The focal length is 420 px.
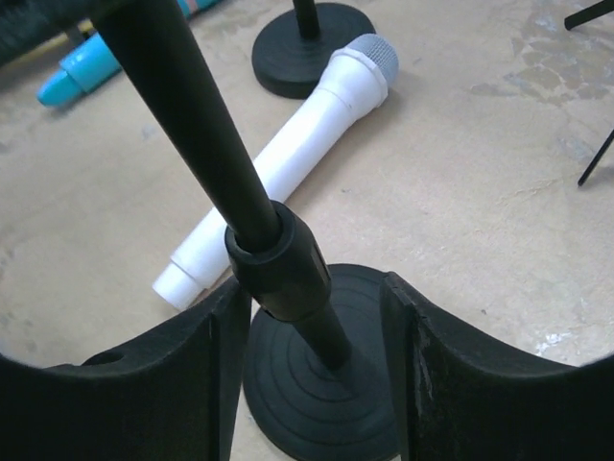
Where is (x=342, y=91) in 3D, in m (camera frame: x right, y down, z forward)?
(0.024, -0.094, 0.283)

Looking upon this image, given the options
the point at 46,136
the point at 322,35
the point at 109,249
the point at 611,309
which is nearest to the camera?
the point at 611,309

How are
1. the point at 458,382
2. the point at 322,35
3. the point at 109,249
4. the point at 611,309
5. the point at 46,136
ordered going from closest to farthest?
the point at 458,382, the point at 611,309, the point at 109,249, the point at 322,35, the point at 46,136

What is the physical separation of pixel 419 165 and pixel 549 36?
6.35 inches

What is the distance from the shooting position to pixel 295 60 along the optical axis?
0.34 m

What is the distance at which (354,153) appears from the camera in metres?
0.30

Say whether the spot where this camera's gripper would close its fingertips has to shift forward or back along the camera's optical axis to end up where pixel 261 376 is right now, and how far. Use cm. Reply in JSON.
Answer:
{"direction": "forward", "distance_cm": 7.9}

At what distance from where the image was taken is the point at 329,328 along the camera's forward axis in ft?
0.58

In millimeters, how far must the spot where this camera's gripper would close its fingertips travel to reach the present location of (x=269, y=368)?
102

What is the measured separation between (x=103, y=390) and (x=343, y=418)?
0.609 feet

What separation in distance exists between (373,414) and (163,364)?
164 mm

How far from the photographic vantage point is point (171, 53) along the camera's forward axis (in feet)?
0.22

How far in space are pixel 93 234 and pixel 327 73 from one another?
0.21 meters

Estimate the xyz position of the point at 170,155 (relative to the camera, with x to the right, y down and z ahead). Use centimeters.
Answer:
(-11.0, -6.1, 34.1)

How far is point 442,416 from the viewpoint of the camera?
7.2 centimetres

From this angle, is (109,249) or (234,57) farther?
(234,57)

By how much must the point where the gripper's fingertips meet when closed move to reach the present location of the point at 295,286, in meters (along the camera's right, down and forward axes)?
(-0.006, -0.001, -0.023)

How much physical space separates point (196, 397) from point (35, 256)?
0.30m

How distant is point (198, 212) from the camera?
0.30 meters

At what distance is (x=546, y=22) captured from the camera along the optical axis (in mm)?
331

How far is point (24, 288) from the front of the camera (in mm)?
303

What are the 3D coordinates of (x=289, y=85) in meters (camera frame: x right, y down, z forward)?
(-0.014, -0.116, 0.337)

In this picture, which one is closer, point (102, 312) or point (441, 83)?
point (102, 312)

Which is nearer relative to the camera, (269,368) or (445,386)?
(445,386)

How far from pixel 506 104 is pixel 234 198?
0.27 meters

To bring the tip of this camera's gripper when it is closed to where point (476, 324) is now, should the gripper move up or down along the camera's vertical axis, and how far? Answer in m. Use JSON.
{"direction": "down", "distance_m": 0.034}

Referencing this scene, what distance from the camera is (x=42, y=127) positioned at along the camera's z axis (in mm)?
395
